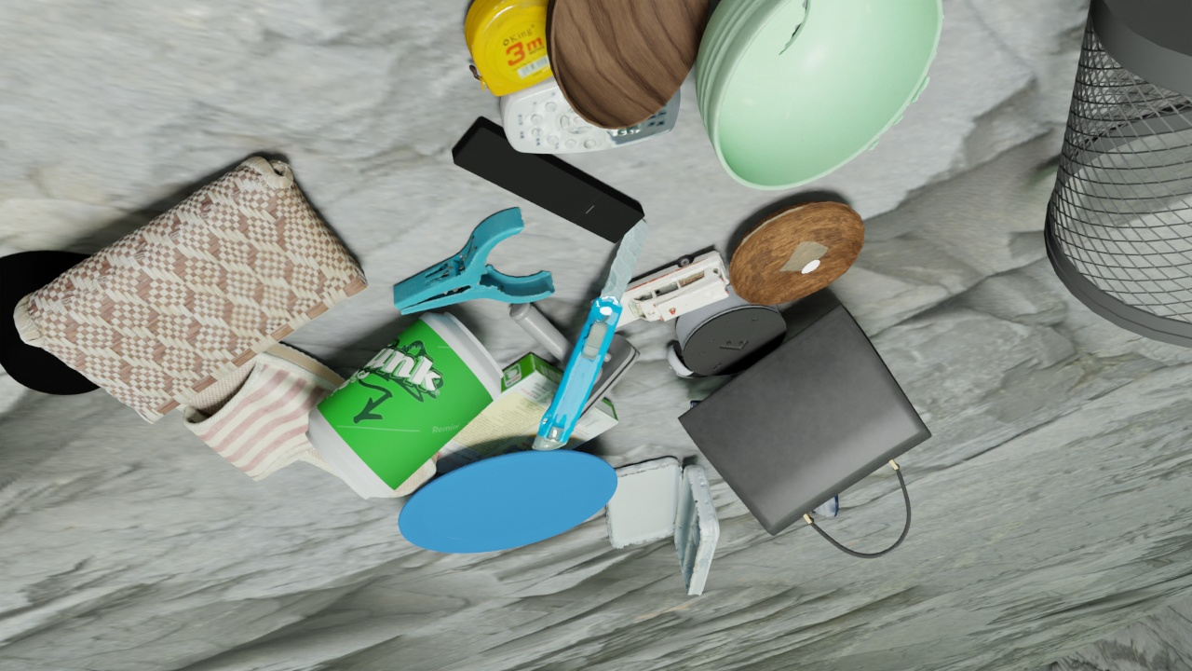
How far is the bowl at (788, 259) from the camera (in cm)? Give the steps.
Opposite edges: (730, 284), (863, 221)
True span across the view ≈ 11.9 cm
Span in pixels = √((863 − 730)² + (284 − 221)²) = 147 px
Focal length ≈ 850 px
Depth = focal length × true span / span in pixels = 850 × 11.9 / 147 = 68.8 cm
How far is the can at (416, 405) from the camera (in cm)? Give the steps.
Opposite edges: (473, 334), (335, 473)
True span across the view ≈ 15.1 cm
Span in pixels = √((473 − 335)² + (473 − 334)²) = 196 px
Depth = focal length × true span / span in pixels = 850 × 15.1 / 196 = 65.5 cm
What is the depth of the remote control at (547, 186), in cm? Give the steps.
Opposite edges: (462, 137), (630, 229)
True span across the view ≈ 13.4 cm
Span in pixels = √((630 − 462)² + (229 − 137)²) = 192 px
Depth = focal length × true span / span in pixels = 850 × 13.4 / 192 = 59.3 cm
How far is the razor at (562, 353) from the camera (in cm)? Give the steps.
Opposite edges: (512, 304), (589, 410)
True span across the view ≈ 11.0 cm
Span in pixels = √((589 − 512)² + (410 − 304)²) = 131 px
Depth = focal length × true span / span in pixels = 850 × 11.0 / 131 = 71.4 cm
